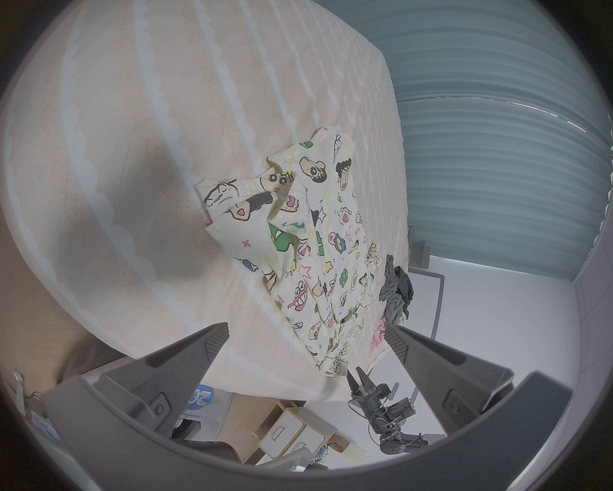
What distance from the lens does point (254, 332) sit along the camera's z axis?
0.666 ft

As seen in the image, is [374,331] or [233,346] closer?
[233,346]

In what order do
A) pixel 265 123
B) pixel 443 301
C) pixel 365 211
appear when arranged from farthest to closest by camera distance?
pixel 443 301 → pixel 365 211 → pixel 265 123

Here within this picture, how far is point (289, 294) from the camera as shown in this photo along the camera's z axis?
0.207m

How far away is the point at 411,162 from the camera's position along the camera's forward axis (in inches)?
47.88

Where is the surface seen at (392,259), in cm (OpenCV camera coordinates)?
(45.9, 7.5, 81.8)

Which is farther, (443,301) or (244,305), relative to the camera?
(443,301)

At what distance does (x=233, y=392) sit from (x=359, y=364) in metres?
0.840

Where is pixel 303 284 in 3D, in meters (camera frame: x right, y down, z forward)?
(-0.004, 0.055, 0.229)

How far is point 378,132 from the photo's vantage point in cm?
49.6

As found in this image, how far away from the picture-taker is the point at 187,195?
0.123m

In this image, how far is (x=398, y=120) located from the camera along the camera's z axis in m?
0.807

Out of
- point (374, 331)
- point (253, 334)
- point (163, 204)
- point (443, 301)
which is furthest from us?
point (443, 301)

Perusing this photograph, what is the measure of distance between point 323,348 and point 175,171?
1.348ft

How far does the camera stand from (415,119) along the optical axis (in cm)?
94.9

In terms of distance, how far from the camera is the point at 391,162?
26.66 inches

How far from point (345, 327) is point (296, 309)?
329 mm

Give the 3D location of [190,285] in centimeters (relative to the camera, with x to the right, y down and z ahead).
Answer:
(-11.0, 3.8, 13.5)

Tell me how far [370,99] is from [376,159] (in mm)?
217

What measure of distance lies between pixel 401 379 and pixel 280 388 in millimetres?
1323

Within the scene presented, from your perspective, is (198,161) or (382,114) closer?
(198,161)

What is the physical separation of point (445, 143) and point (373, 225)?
3.982 feet

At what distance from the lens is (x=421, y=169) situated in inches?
47.44
